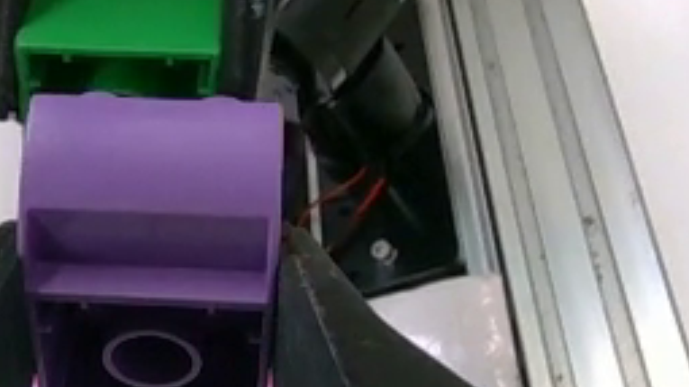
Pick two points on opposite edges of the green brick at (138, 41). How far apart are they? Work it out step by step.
Real size ≈ 3.2 cm
Edge pixels: (18, 52), (220, 34)
Apparent size = √((220 − 18)² + (52 − 34)²) = 203 px
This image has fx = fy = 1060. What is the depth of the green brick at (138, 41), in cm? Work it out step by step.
Depth = focal length × real size / apparent size = 1060 × 3.2 / 203 = 16.7 cm
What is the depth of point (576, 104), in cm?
52.9
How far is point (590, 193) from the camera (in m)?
0.50
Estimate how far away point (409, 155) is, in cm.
55.0
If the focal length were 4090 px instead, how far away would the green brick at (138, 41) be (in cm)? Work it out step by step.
Depth = focal length × real size / apparent size = 4090 × 3.2 / 203 = 64.5 cm
